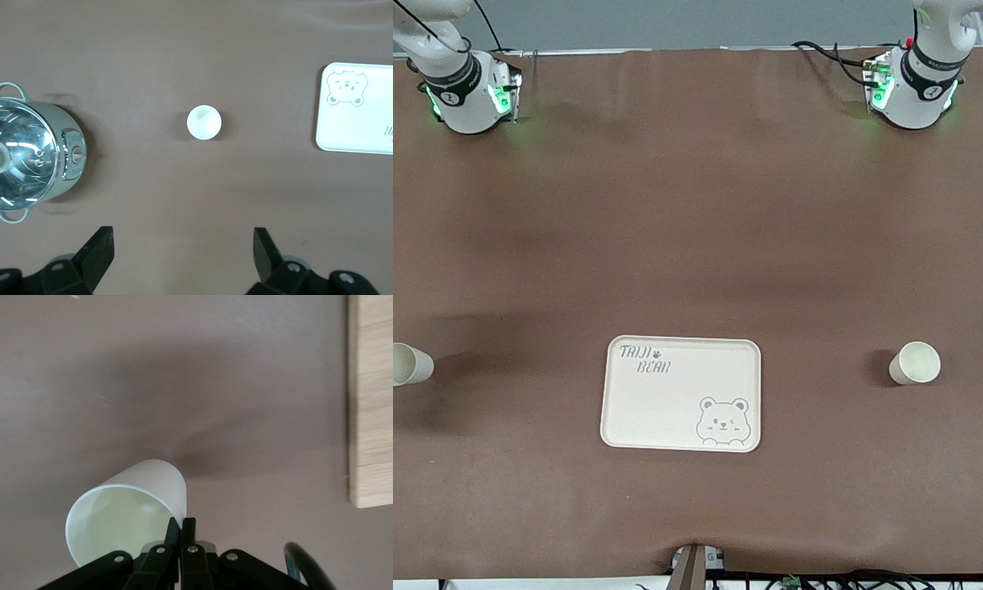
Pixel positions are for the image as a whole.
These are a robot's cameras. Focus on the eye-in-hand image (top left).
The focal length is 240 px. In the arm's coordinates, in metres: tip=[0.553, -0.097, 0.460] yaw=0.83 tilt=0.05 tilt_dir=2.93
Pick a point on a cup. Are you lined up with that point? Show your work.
Cup: at (203, 121)
Spot straight below the gripper: (199, 165)
Error right in the picture ≈ 0.014 m
Error up in the picture ≈ 0.110 m
Picture right, in the arm's axes = (cos(yaw), sin(yaw)) = (cos(0.83), sin(0.83)) = (0.675, 0.738)
Picture up, in the arm's axes = (-sin(yaw), cos(yaw)) = (-0.738, 0.675)
Move = error right * picture right + error up * picture up = 0.014 * (0.675, 0.738) + 0.110 * (-0.738, 0.675) = (-0.072, 0.085) m
Target = tip + move = (0.553, -0.097) + (-0.072, 0.085) = (0.481, -0.012) m
Distance to move = sqrt((-0.072)^2 + 0.085^2) = 0.111 m
Lined up (within 0.02 m)? 0.111 >= 0.02, so no
